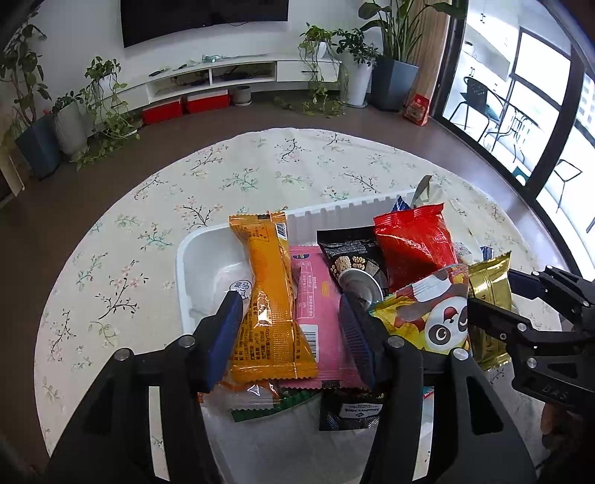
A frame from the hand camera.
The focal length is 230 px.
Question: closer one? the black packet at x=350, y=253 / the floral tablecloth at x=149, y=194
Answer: black packet

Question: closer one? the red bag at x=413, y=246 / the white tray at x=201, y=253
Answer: red bag

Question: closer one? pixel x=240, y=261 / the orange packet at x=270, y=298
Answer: orange packet at x=270, y=298

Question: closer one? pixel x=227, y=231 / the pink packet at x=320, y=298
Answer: pink packet at x=320, y=298

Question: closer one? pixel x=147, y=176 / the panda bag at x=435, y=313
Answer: panda bag at x=435, y=313

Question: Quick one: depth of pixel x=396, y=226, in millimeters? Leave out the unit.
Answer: 147

